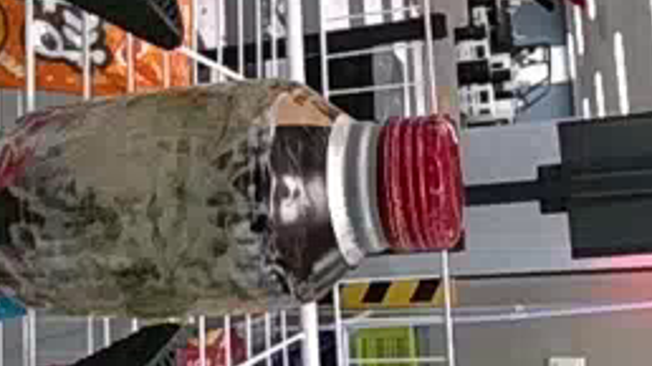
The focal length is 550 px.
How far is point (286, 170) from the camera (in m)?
0.133
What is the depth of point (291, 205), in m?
0.133
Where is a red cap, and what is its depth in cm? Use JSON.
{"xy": [420, 185], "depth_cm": 13.8}
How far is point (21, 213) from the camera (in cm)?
14.0
